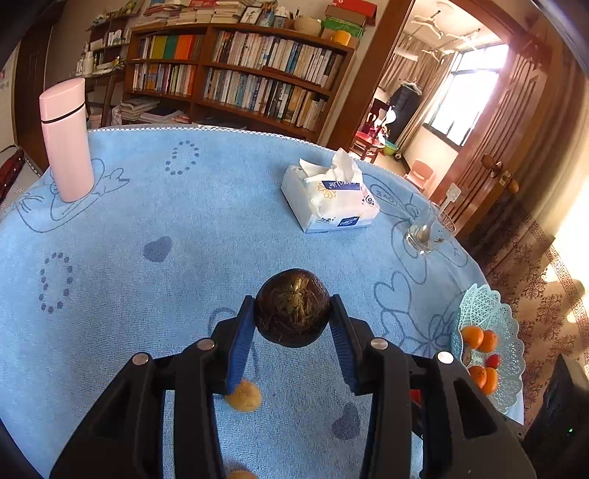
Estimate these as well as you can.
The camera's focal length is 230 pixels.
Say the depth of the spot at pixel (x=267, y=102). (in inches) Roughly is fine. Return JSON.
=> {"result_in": 43}
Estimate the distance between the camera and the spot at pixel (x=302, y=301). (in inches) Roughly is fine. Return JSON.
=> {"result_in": 4}
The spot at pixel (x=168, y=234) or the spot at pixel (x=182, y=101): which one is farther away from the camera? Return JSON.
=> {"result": "spot at pixel (x=182, y=101)"}
